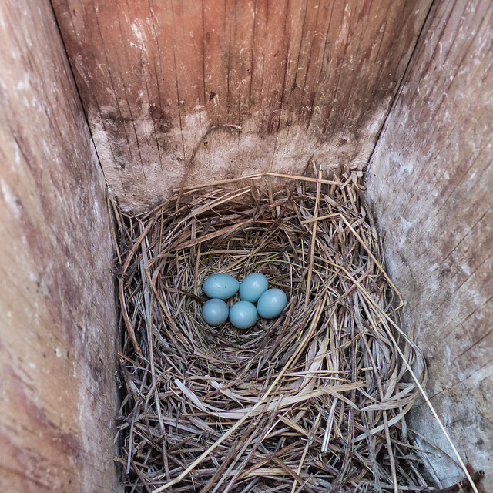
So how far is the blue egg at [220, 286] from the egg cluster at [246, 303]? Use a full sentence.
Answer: The direct distance between the blue egg at [220, 286] and the egg cluster at [246, 303] works out to 1.7 centimetres.
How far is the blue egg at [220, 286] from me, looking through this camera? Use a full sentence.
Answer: The distance from the camera to the blue egg at [220, 286] is 38.0 centimetres.
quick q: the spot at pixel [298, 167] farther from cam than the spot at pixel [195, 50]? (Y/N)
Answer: Y.
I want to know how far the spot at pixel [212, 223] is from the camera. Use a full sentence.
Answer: The z-distance from the camera to the spot at pixel [212, 223] is 38.2 centimetres.
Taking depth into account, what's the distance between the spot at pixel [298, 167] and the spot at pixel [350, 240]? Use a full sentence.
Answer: As the crow flies, the spot at pixel [298, 167] to the spot at pixel [350, 240] is 5.0 centimetres.
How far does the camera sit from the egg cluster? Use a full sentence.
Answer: The range from the camera to the egg cluster is 38.0 centimetres.
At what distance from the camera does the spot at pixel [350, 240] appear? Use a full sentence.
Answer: From the viewpoint of this photo, the spot at pixel [350, 240] is 36.8 centimetres away.
